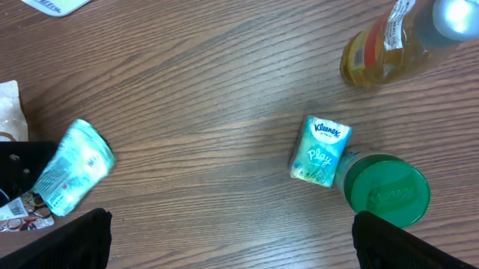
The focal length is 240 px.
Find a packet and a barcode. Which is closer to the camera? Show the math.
Packet: at (80, 164), depth: about 33.5 cm
Barcode: at (360, 53), depth: about 21.9 cm
Depths: 21.9 < 33.5
Answer: barcode
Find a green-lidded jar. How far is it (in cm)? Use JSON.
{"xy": [383, 186], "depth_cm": 21.4}
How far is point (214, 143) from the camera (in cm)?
32.0
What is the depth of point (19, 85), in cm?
36.1
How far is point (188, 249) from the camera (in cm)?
34.6
